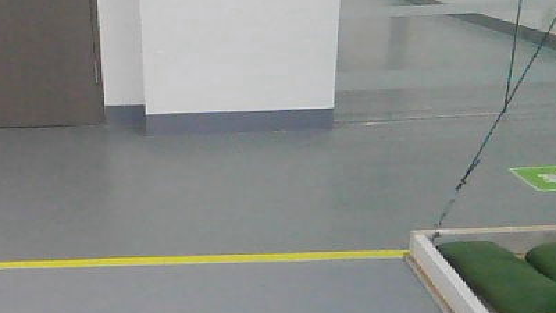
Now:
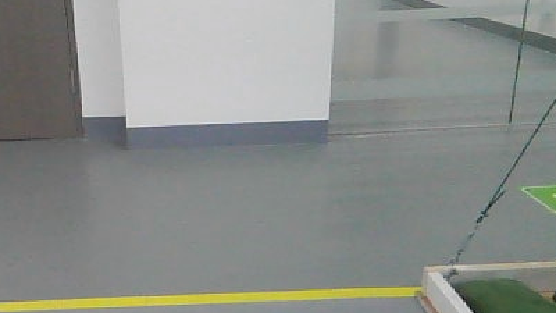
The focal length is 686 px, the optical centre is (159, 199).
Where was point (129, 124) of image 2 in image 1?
[148, 111]
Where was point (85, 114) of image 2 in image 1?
[107, 103]
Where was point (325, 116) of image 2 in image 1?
[331, 104]
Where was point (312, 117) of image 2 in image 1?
[317, 105]
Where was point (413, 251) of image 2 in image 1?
[405, 221]
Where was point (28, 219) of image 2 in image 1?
[57, 193]
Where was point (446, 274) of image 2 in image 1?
[431, 236]
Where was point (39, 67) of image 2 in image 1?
[65, 58]
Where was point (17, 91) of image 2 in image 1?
[44, 80]
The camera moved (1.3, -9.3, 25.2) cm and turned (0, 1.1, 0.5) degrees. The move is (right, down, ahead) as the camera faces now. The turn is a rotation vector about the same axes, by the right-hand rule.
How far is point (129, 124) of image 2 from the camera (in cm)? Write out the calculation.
Match in image 1: (148, 111)
Lens distortion: small
With the camera's turn undone = (148, 111) rotated by (0, -1.1, -0.5) degrees = (134, 111)
Shift in y = 111 - 124 = -13 px
Pixels from centre = 111 - 199 = -88 px
Depth = (focal length * move down - pixels from centre * move ahead) / shift = (686 * (-9.3) - (-88) * 25.2) / (-13) = (-6379.8 - (-2217.6)) / (-13) = -4162.2 / (-13) = 320.2 cm
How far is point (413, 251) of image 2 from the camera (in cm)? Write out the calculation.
Match in image 1: (405, 221)
Lens distortion: small
With the camera's turn undone = (405, 221) rotated by (0, -1.1, -0.5) degrees = (390, 219)
Shift in y = 219 - 251 = -32 px
Pixels from centre = 219 - 199 = 20 px
Depth = (focal length * move down - pixels from centre * move ahead) / shift = (686 * (-9.3) - 20 * 25.2) / (-32) = (-6379.8 - 504) / (-32) = -6883.8 / (-32) = 215.1 cm
